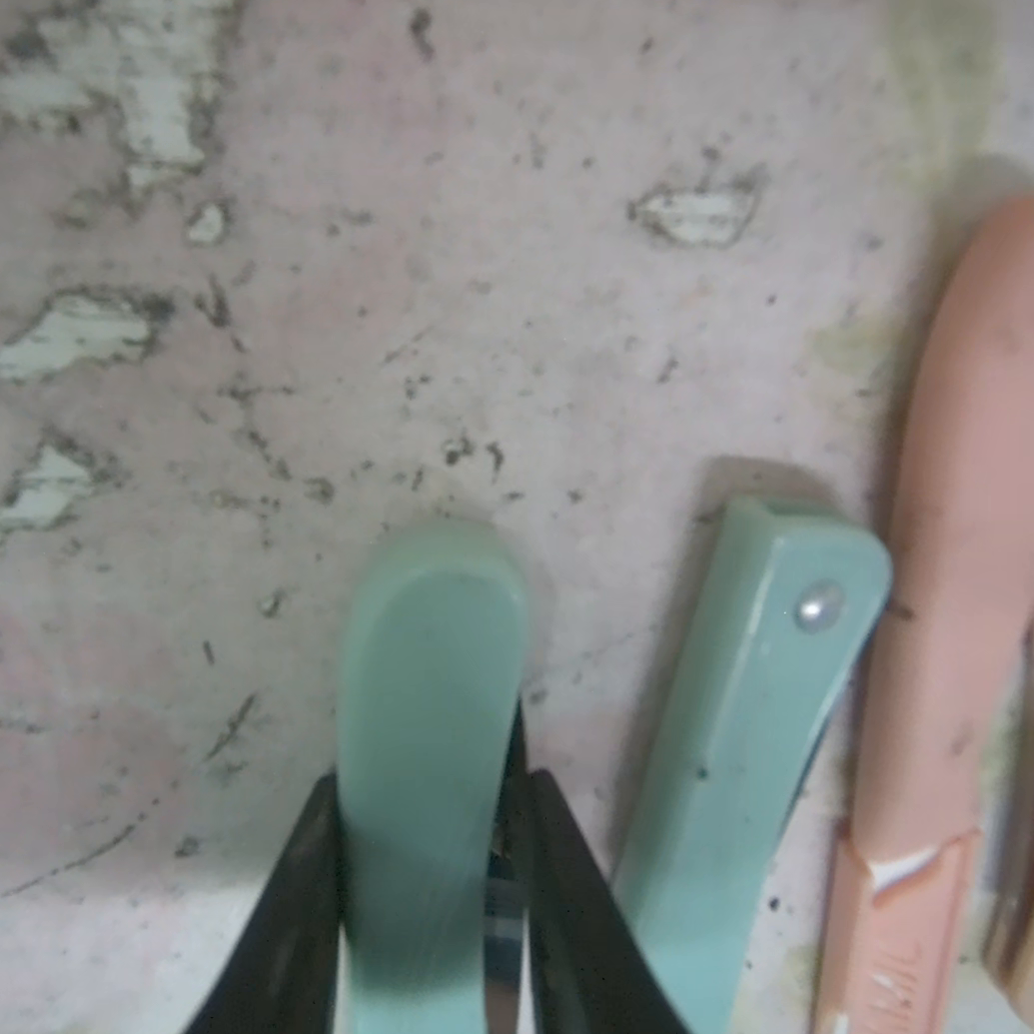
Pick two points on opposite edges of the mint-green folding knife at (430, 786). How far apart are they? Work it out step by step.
Actual span: about 2.1 cm
Opposite edges: (336, 778), (500, 792)
Apparent span = sqrt((500 - 336)^2 + (792 - 778)^2) = 165 px
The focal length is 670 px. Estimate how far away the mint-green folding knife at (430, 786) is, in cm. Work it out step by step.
Distance from the camera = focal length * actual span / apparent span = 670 * 2.1 / 165 = 8.5 cm
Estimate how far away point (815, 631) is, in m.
0.086
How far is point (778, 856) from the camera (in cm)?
10.5
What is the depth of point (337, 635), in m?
0.088
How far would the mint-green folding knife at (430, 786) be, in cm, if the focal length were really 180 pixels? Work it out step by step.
Distance from the camera = focal length * actual span / apparent span = 180 * 2.1 / 165 = 2.3 cm
